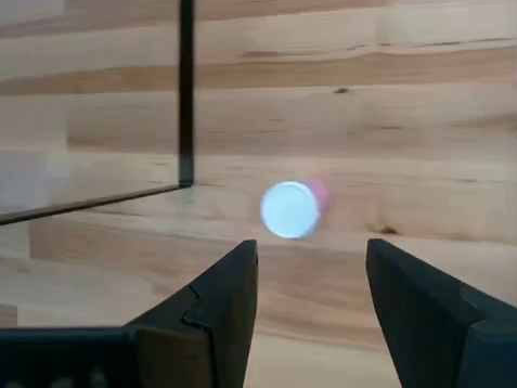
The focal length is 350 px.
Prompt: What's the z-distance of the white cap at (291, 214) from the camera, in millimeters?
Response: 168 mm from the camera.

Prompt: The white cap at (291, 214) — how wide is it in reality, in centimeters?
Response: Just about 2.8 cm.

